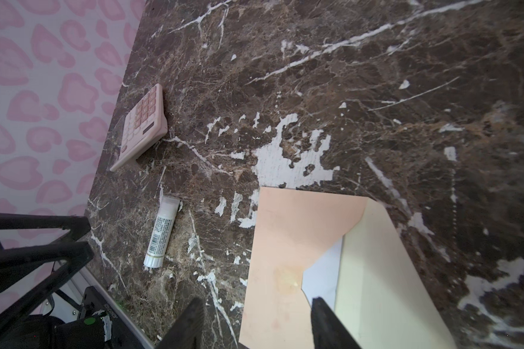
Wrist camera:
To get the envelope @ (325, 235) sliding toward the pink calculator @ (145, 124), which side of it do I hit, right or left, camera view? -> right
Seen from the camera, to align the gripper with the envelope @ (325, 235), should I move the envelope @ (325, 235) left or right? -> left
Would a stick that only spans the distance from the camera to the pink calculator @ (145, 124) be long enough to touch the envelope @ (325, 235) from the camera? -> yes
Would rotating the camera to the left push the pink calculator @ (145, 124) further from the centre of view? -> no
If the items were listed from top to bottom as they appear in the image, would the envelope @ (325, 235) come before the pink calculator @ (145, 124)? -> no
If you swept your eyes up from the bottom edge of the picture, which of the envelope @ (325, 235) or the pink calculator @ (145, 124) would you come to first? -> the envelope
